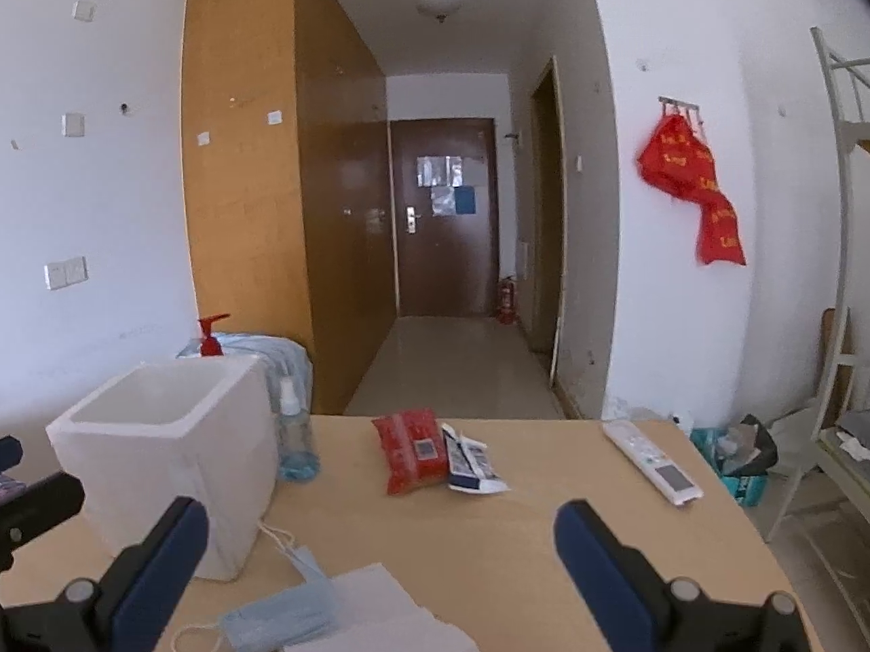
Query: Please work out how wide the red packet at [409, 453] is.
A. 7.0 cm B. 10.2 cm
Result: A.
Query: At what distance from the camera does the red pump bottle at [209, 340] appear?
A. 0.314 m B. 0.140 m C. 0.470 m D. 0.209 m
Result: C.
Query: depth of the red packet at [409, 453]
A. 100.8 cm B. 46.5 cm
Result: B.
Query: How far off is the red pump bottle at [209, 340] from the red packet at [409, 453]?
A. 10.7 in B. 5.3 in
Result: A.
